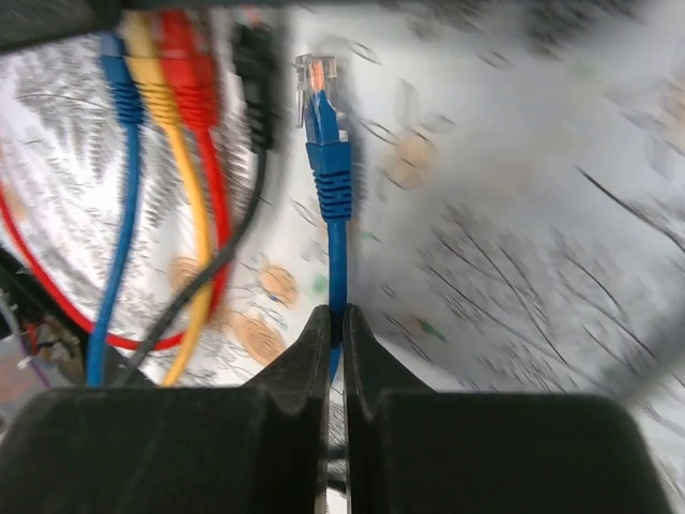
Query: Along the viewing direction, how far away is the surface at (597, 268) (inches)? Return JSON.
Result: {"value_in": 4.0}
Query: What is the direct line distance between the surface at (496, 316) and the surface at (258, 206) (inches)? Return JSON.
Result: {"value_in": 3.4}
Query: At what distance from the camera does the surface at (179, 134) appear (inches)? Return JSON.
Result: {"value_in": 5.6}
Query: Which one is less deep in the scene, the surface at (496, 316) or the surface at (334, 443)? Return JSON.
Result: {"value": "surface at (334, 443)"}
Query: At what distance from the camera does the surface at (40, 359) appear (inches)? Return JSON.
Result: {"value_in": 15.5}
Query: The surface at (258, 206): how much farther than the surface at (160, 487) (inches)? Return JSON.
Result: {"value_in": 4.6}
